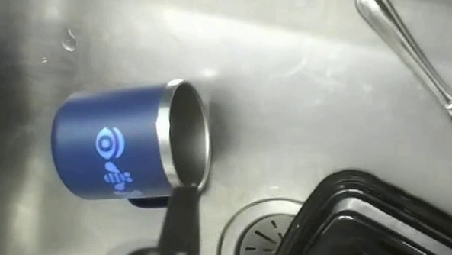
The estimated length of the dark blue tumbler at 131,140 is 125 millimeters.
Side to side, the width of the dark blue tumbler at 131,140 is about 86 millimeters.
